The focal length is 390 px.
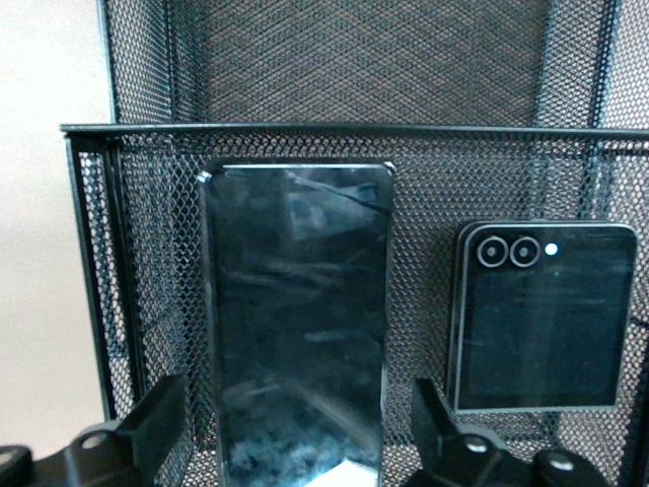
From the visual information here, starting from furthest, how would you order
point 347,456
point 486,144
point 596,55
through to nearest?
1. point 596,55
2. point 486,144
3. point 347,456

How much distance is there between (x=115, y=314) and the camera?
0.154m

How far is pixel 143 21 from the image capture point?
0.172 m

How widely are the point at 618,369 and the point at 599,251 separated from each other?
0.054 meters

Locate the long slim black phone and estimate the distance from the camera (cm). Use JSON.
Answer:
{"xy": [296, 325], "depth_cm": 14.1}

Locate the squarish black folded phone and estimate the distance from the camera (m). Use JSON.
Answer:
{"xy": [543, 316], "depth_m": 0.160}

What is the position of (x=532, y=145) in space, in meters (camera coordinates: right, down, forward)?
(0.113, -0.055, 0.214)

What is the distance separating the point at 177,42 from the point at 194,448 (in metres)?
0.244

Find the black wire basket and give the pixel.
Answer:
(355,128)

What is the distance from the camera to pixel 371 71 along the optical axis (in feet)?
0.894

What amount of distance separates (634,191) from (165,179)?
0.211 metres

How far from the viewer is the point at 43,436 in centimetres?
31.1

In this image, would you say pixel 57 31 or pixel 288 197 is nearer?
pixel 288 197

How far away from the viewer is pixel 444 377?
178 millimetres

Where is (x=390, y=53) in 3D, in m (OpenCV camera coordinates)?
(0.044, -0.133, 0.271)

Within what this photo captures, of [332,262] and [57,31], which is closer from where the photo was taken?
[332,262]

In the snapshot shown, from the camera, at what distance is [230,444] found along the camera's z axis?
15.0cm

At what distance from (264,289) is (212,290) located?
0.70 inches

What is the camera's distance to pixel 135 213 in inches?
6.30

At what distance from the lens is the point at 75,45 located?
0.850ft
